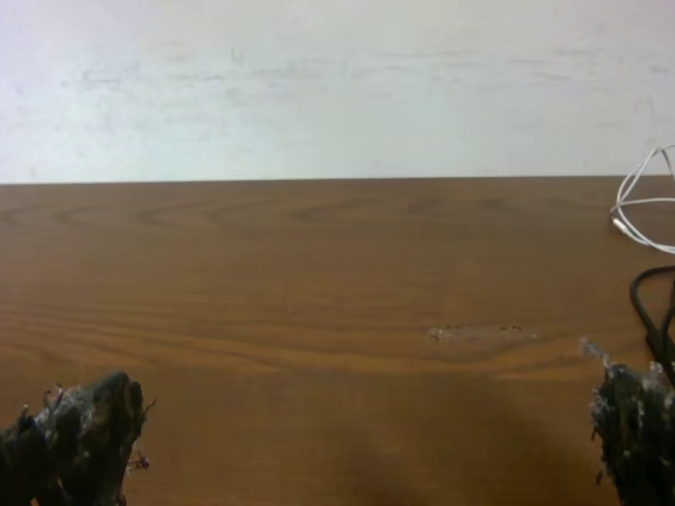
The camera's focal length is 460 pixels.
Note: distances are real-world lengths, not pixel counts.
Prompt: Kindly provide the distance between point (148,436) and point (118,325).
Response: Approximately 131 mm.

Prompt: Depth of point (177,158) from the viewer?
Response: Approximately 635 mm.

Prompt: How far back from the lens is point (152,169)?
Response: Approximately 650 mm.

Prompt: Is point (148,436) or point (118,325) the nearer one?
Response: Point (148,436).

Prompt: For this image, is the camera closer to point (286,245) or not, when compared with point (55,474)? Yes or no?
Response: No.

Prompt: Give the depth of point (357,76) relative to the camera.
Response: Approximately 547 mm.

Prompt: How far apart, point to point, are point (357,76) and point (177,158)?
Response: Approximately 271 mm.

